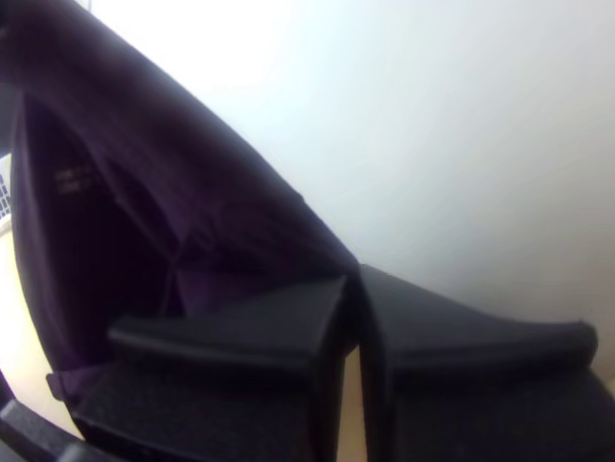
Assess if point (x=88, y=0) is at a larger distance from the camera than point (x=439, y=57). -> yes
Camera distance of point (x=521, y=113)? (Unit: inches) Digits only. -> 16.2
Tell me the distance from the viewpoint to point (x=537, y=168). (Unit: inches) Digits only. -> 17.5
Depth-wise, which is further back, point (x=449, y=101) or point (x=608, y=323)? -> point (x=608, y=323)
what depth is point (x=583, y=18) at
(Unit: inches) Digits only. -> 11.5
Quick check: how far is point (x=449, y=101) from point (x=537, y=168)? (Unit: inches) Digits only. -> 7.1
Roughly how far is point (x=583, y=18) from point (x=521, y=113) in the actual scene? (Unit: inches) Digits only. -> 7.2
